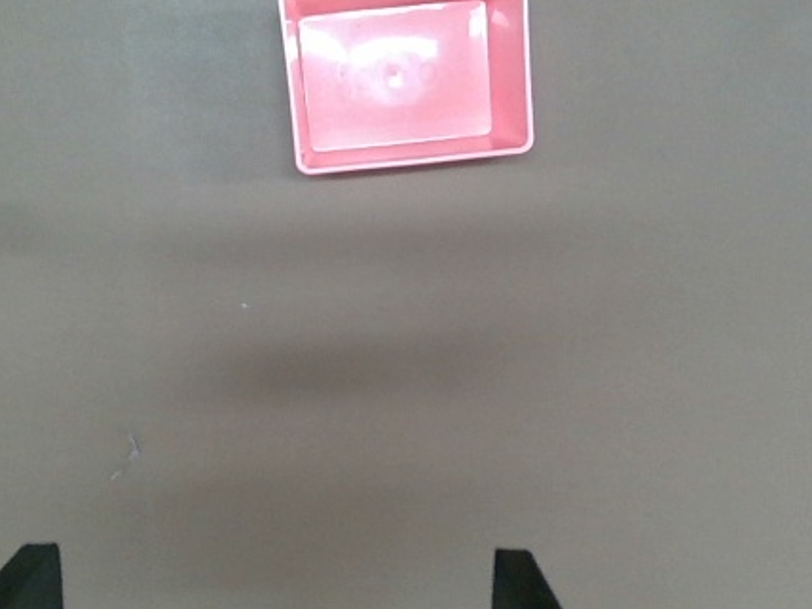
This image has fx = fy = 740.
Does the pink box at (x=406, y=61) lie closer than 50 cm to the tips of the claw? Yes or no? Yes
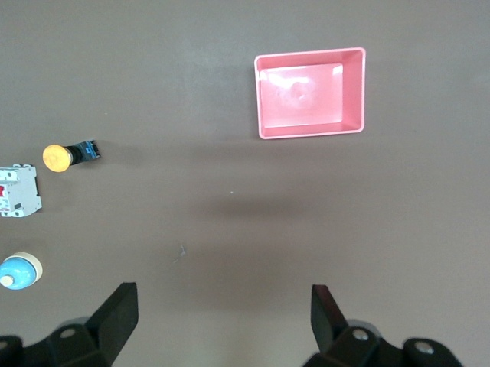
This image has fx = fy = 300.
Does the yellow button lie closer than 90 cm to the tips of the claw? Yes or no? Yes
